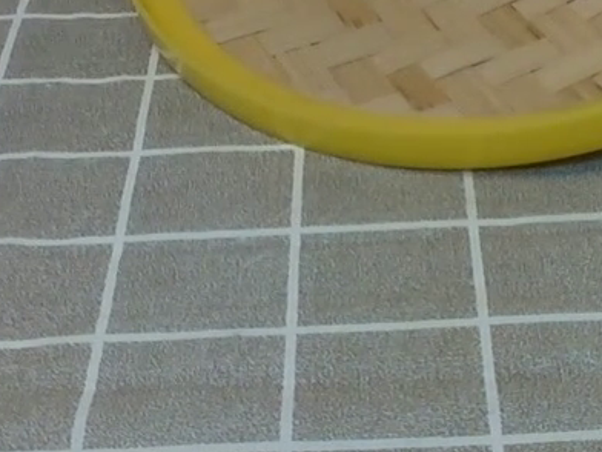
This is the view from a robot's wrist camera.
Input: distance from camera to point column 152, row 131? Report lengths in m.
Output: About 0.412 m.
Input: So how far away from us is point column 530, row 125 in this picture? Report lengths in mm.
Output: Maybe 373 mm.
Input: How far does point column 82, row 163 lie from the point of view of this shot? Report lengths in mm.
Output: The camera is 402 mm from point column 82, row 163.
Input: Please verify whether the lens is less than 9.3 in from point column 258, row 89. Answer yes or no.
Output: No
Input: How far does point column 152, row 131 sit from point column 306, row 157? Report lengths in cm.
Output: Roughly 4.8 cm.
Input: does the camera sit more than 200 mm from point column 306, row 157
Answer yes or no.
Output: Yes
